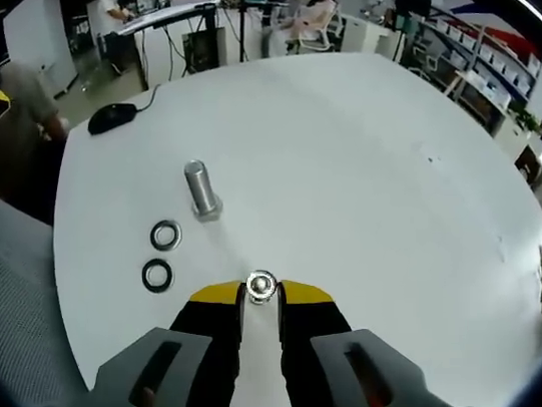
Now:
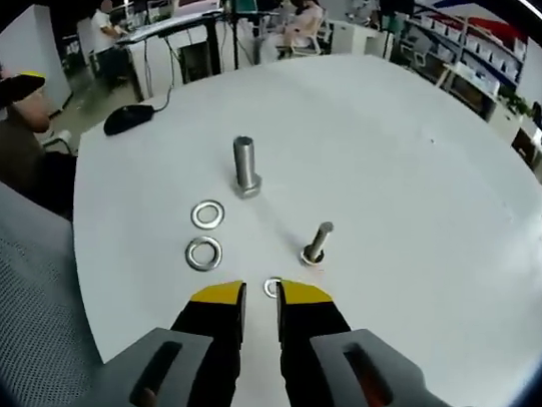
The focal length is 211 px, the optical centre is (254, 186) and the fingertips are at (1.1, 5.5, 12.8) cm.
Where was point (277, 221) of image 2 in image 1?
[232, 247]
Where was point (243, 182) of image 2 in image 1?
[201, 206]
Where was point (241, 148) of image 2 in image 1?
[193, 176]
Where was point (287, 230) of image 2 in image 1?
[242, 257]
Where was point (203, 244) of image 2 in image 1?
[159, 265]
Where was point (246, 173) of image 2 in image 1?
[203, 198]
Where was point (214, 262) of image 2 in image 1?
[168, 284]
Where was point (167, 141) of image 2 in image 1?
[147, 144]
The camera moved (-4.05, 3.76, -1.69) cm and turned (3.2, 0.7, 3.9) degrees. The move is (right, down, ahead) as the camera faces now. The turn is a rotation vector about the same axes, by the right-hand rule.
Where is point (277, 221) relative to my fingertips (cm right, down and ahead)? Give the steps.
In image 1: (232, 247)
Lens distortion: small
Corrected for the turn = (232, 247) rotated by (-3.2, -0.7, -3.9) degrees = (234, 262)
Disparity in x = 234 - 277 = -43 px
Pixels from centre = 234 - 254 = -20 px
Depth = (focal length · move right - pixels from centre · move ahead) / disparity = (211 · (-4.05) - (-20) · (-1.69)) / (-43) = (-854.55 - 33.8) / (-43) = -888.35 / (-43) = 20.7 cm
Right of the camera = (x - centre x) · depth / focal length = (277 - 254) · 20.7 / 211 = 2.3 cm
Down from the camera = (y - centre y) · depth / focal length = (221 - 186) · 20.7 / 211 = 3.4 cm
From the fingertips = (right, down, depth) - fingertips = (2.3, 3.4, 20.7) - (1.1, 5.5, 12.8) = (1.2, -2.1, 7.9) cm
Would the fingertips close on that exact spot? no
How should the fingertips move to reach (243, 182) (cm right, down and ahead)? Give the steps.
In image 1: (201, 206)
Lens distortion: small
Corrected for the turn = (201, 206) rotated by (-3.2, -0.7, -3.9) degrees = (200, 222)
Disparity in x = 200 - 243 = -43 px
Pixels from centre = 200 - 254 = -54 px
Depth = (focal length · move right - pixels from centre · move ahead) / disparity = (211 · (-4.05) - (-54) · (-1.69)) / (-43) = (-854.55 - 91.26) / (-43) = -945.81 / (-43) = 22.0 cm
Right of the camera = (x - centre x) · depth / focal length = (243 - 254) · 22.0 / 211 = -1.1 cm
Down from the camera = (y - centre y) · depth / focal length = (182 - 186) · 22.0 / 211 = -0.4 cm
From the fingertips = (right, down, depth) - fingertips = (-1.1, -0.4, 22.0) - (1.1, 5.5, 12.8) = (-2.2, -5.9, 9.2) cm
Would the fingertips close on that exact spot? no
